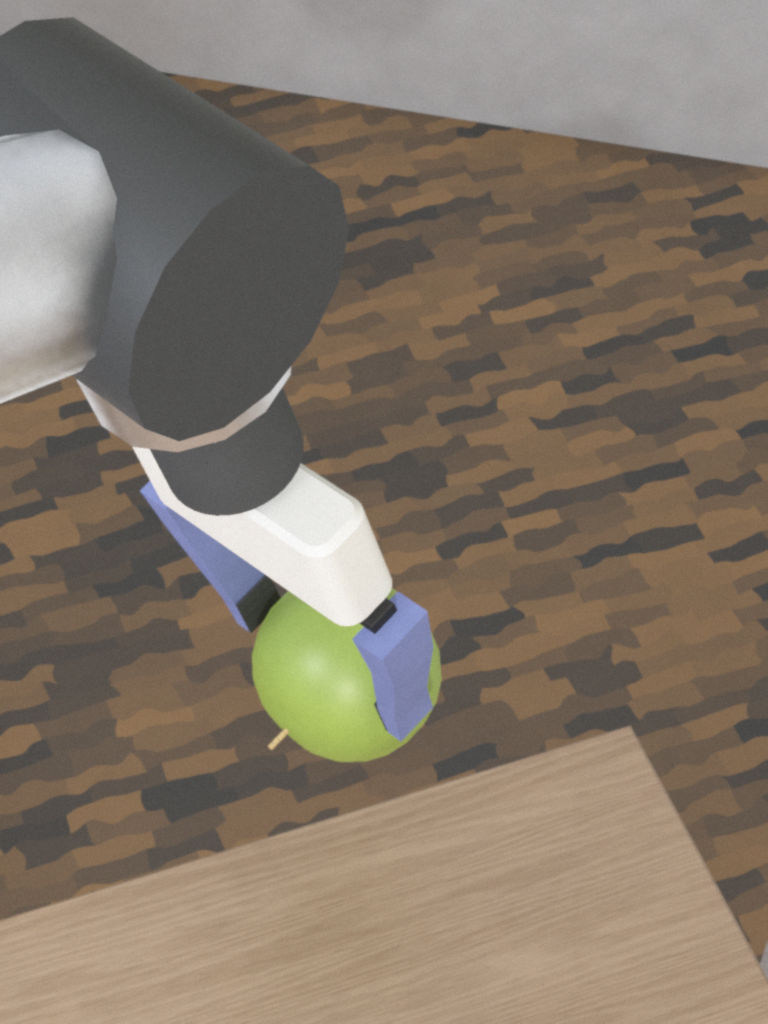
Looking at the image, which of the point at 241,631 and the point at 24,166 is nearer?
the point at 24,166

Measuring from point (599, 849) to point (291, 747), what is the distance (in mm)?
1153

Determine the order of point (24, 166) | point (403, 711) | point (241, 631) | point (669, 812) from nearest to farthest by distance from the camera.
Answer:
point (24, 166) → point (403, 711) → point (669, 812) → point (241, 631)

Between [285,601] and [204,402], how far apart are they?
9.07 inches

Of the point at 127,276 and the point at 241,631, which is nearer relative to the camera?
the point at 127,276

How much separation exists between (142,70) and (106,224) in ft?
0.23

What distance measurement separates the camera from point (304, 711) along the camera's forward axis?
874 millimetres

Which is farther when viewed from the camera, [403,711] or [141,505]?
[141,505]

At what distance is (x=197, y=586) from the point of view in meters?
2.23

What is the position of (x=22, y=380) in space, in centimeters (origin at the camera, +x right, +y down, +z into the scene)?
(-10.2, -3.7, 61.6)

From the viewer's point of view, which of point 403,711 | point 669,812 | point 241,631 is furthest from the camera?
point 241,631

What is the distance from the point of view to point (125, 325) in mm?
626

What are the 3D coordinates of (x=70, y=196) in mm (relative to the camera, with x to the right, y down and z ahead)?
(-89, -90, 619)

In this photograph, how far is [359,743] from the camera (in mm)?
879

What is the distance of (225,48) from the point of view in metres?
2.72

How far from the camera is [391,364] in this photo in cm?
244.6

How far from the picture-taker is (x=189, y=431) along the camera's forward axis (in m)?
0.68

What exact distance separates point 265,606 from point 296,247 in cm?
27.5

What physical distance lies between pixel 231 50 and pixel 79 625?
0.88 m

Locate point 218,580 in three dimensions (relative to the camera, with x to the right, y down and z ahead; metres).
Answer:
(-0.068, 0.028, 0.889)

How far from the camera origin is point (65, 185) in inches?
24.42

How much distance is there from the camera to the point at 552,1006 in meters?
0.92

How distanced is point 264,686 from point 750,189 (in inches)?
74.48
